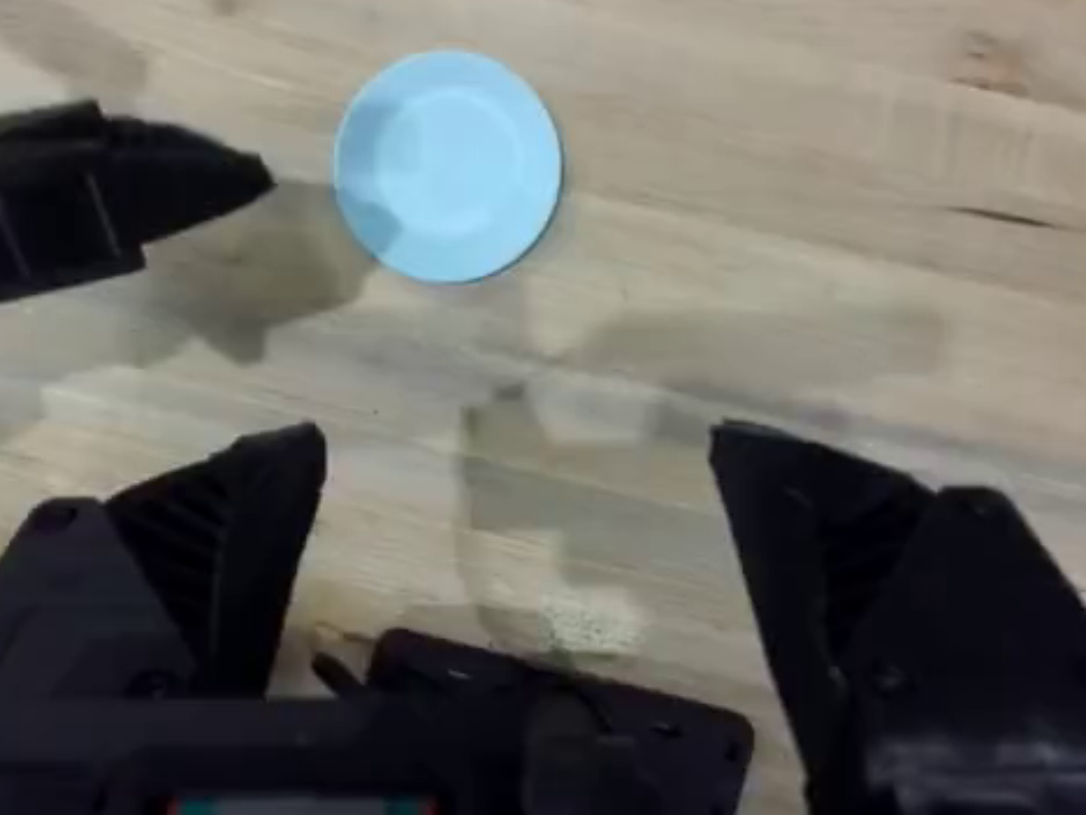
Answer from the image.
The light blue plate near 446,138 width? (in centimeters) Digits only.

11.5

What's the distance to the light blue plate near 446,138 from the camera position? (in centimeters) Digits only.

42.6

